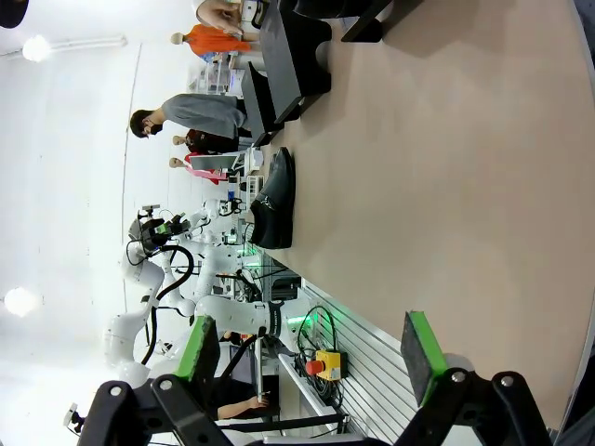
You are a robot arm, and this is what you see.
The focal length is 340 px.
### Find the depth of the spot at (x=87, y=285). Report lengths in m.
4.407 m

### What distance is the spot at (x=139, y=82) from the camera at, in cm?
469.2 cm

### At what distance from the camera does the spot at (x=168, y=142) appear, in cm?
488.1 cm

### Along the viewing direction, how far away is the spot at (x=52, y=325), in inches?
163.3 in

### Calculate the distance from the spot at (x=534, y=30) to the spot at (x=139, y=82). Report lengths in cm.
575.2 cm

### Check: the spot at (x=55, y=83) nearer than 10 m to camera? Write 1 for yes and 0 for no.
1

